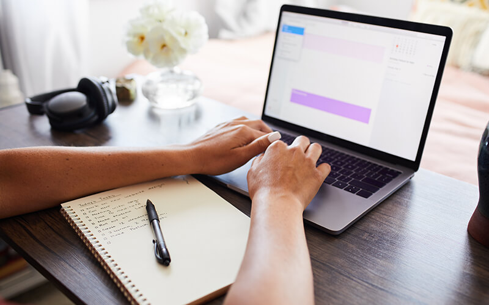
> How big is the glass vase at pixel (172, 88) along its longest side?
0.113 m.
> In this image, is the laptop narrower than 0.46 m?
Yes.
> What's the length of the vector from the glass vase at pixel (172, 88) to the laptop keyboard at pixel (352, 171)?
0.409 m.
> Is the laptop keyboard or the glass vase at pixel (172, 88) the nearer one?
The laptop keyboard.
